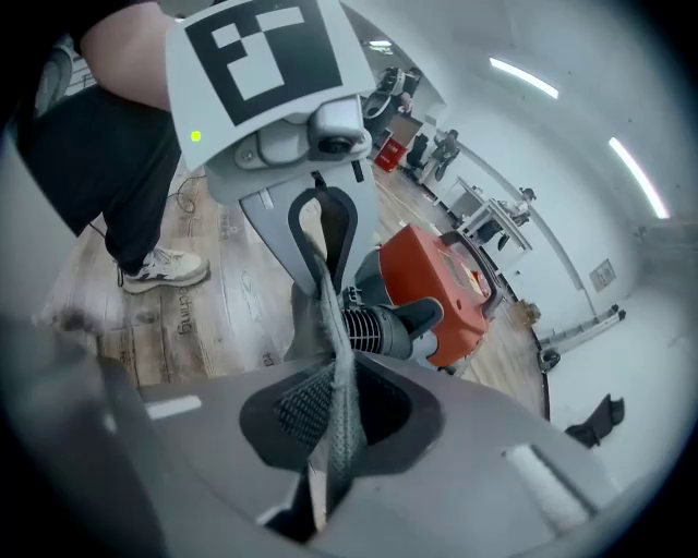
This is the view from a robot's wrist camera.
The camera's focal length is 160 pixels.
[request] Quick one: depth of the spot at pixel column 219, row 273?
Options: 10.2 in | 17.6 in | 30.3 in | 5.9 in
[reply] 17.6 in
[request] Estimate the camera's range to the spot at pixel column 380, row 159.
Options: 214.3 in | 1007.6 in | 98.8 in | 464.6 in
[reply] 98.8 in
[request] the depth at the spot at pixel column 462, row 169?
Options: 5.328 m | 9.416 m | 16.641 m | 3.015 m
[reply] 3.015 m
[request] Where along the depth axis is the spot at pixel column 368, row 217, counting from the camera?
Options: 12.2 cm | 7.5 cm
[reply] 12.2 cm
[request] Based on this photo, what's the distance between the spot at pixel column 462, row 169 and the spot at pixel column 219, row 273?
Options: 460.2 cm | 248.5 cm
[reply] 460.2 cm
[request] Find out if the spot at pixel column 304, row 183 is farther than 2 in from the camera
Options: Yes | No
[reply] Yes
